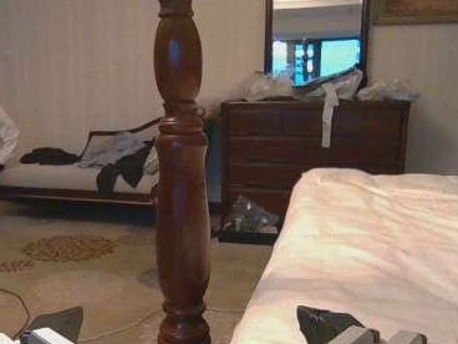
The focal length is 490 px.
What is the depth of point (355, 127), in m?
3.101
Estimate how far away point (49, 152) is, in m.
4.212
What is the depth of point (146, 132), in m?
3.897
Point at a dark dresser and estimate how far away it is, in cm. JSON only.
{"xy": [270, 136], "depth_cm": 327.4}
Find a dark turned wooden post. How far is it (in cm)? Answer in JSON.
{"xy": [182, 210], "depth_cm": 82.6}
